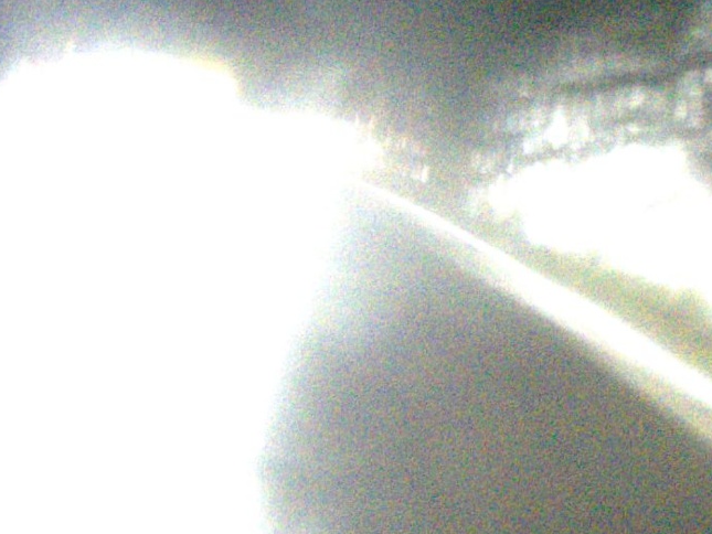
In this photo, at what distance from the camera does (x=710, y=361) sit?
10.6 m

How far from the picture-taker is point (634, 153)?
742 inches

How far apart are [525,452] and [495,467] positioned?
0.29m

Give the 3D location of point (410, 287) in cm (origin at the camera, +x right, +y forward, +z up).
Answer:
(51, 1695, -18)

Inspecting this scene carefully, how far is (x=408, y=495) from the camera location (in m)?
7.37

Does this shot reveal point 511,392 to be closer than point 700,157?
Yes

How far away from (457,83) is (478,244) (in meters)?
13.3

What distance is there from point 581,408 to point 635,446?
1.02 meters

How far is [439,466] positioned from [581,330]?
4.97 meters

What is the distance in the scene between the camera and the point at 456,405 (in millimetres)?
9820

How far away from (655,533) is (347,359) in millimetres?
5028

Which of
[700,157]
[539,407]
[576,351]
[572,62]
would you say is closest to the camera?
[539,407]

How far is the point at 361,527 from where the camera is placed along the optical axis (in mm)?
6839

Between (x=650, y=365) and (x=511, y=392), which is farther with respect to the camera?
(x=650, y=365)

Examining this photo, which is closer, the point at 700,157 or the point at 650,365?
the point at 650,365

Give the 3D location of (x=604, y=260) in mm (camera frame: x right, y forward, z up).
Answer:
(2423, 17350, 59)

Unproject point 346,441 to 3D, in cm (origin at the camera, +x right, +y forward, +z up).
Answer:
(-4, 859, -79)

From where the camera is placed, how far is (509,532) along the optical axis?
22.4 feet

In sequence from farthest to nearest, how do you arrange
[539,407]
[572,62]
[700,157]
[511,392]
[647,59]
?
[572,62] → [647,59] → [700,157] → [511,392] → [539,407]

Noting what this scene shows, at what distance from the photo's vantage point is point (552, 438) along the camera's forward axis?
8.73m

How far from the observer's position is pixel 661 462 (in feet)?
27.0

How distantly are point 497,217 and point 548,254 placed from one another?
20.2 ft

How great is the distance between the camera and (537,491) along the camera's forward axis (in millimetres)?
7508
